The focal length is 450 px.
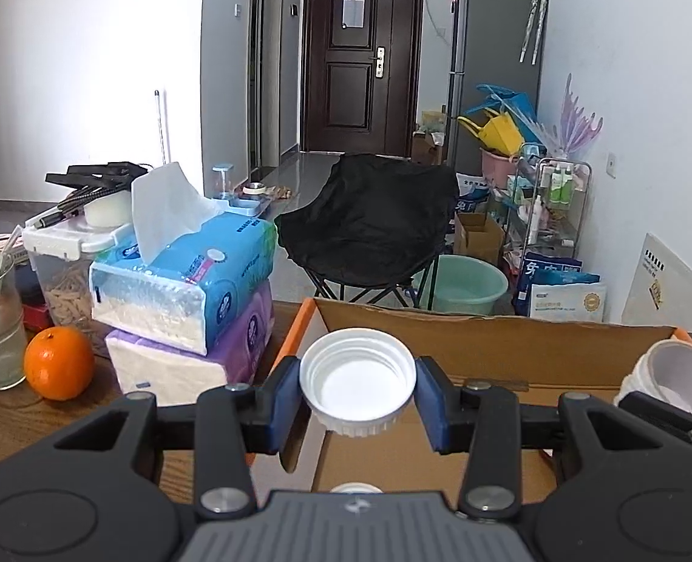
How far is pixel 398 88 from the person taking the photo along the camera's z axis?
13.538 ft

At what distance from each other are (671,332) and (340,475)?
0.300 metres

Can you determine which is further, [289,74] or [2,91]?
[289,74]

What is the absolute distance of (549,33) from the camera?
7.176 feet

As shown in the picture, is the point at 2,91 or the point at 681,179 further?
the point at 2,91

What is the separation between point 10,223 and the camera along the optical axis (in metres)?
2.556

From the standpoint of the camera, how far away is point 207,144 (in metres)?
2.547

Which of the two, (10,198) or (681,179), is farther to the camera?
(10,198)

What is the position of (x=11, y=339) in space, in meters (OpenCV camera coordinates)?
(-0.293, 0.055, 0.316)

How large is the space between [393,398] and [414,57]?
14.590ft

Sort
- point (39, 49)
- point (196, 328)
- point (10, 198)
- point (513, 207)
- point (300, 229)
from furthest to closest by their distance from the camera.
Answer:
1. point (10, 198)
2. point (39, 49)
3. point (513, 207)
4. point (300, 229)
5. point (196, 328)

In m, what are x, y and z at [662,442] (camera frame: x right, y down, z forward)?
(0.060, 0.032, 0.067)

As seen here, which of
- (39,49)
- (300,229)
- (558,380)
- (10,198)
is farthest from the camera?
(10,198)

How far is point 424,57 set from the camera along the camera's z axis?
3.927m

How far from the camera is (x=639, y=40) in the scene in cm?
117.8

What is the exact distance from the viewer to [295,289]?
2.021 meters

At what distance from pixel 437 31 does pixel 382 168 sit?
3.048 m

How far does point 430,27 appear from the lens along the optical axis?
377.4cm

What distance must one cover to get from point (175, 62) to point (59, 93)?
0.931 m

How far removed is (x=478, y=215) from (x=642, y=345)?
1994mm

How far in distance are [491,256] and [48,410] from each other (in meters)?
1.996

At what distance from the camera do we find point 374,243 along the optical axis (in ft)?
4.932

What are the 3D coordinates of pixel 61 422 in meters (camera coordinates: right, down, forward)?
(-0.227, 0.115, 0.298)
